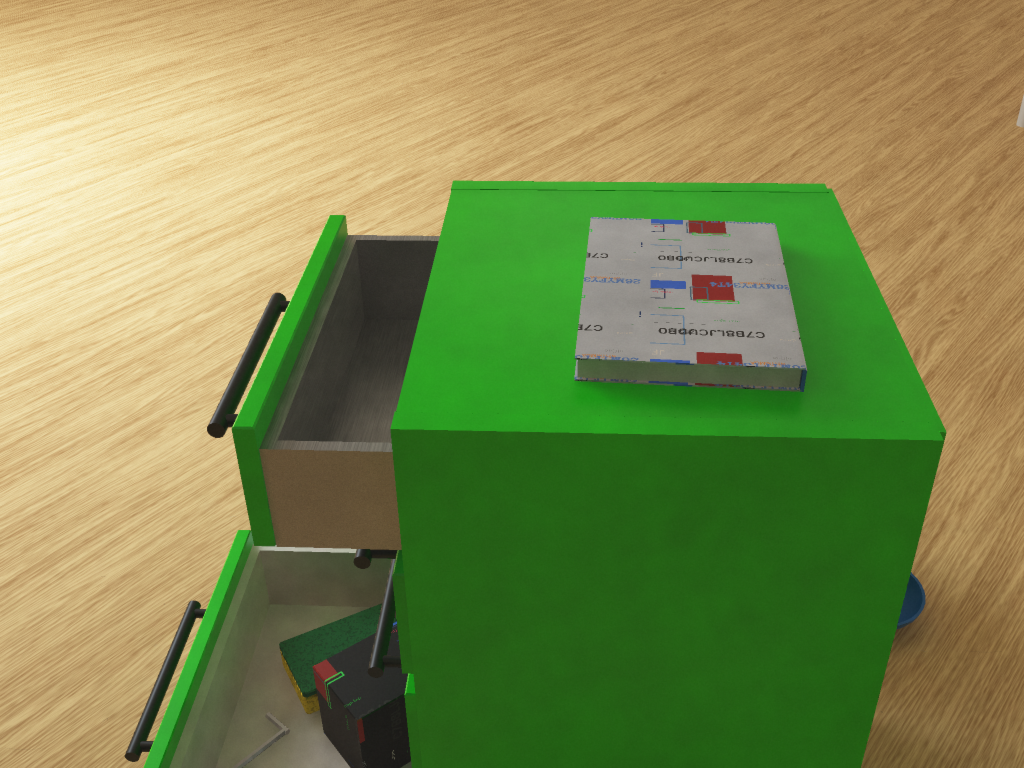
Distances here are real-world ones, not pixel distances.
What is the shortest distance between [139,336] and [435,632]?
3.806ft

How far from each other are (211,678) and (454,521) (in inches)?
14.68

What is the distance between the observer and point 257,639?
3.132 feet

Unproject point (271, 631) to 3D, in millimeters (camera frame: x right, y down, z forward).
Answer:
(-214, 220, 965)

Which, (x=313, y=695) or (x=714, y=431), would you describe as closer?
(x=714, y=431)

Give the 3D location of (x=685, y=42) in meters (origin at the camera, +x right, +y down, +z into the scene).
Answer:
(0.454, -0.893, 2.838)

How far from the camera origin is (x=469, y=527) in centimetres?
56.5

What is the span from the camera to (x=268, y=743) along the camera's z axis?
859mm

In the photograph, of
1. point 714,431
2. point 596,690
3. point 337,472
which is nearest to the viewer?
point 714,431

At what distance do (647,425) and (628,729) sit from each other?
0.218 meters

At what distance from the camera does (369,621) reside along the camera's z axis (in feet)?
3.072

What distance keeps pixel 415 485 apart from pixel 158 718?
62.2 centimetres

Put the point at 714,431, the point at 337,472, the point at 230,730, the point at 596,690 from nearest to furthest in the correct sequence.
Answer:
the point at 714,431
the point at 337,472
the point at 596,690
the point at 230,730

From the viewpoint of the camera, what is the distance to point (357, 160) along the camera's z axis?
86.37 inches

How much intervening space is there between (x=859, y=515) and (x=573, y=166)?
1681 mm

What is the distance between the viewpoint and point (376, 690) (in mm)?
808

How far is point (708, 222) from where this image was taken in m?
0.691

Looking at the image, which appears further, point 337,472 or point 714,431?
point 337,472

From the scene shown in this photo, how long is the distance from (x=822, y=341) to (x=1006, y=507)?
0.808 metres

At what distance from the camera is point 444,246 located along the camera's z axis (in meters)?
0.700

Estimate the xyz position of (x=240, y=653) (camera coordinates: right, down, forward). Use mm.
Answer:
(-226, 225, 905)

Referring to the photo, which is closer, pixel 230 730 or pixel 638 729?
pixel 638 729

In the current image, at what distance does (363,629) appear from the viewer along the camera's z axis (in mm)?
929
